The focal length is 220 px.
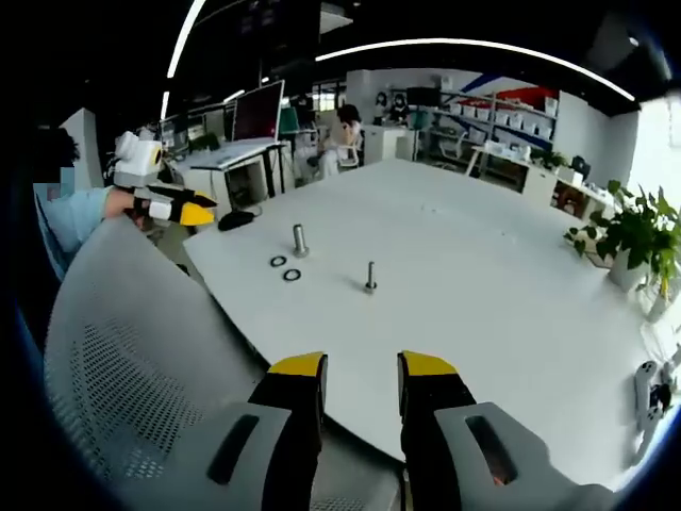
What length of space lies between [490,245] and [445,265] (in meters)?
0.17

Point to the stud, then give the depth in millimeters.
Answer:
(300, 240), 440 millimeters

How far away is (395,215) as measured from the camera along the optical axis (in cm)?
61.3

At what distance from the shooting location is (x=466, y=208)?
679 millimetres

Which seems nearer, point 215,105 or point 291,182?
point 291,182

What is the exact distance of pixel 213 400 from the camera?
0.20 meters

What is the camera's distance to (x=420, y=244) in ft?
1.63

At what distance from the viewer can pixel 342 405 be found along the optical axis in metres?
0.22

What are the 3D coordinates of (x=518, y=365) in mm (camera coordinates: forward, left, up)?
(234, -239, -164)

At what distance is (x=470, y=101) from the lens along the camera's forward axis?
3884mm

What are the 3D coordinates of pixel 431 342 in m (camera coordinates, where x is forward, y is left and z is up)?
(0.289, -0.108, -0.126)

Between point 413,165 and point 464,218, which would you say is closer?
point 464,218

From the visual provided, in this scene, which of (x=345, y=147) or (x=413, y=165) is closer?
(x=413, y=165)

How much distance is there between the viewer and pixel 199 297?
0.33 meters

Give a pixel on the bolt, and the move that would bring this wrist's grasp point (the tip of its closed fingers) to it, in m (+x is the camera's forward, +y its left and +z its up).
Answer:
[370, 277], offset (0.227, -0.013, 0.018)

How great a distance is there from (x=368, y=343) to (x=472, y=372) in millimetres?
153

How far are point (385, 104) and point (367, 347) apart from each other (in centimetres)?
601.5

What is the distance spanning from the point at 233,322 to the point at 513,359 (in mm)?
439

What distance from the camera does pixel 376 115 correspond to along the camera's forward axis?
5.07m
